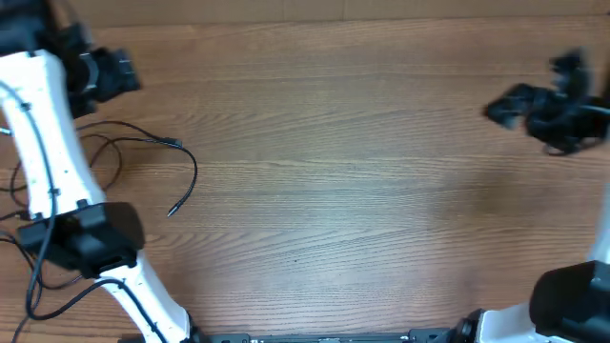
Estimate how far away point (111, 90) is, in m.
0.641
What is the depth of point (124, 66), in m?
0.658
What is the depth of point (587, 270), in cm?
41.6
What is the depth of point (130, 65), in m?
0.657
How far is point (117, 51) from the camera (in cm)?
66.8
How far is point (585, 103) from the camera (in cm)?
58.4
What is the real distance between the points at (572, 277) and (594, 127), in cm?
23.3
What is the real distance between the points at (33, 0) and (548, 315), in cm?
70.0
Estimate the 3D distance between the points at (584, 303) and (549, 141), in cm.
30.2
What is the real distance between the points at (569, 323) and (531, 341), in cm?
11.3
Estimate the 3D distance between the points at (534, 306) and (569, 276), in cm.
7.0
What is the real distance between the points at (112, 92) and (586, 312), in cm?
65.4
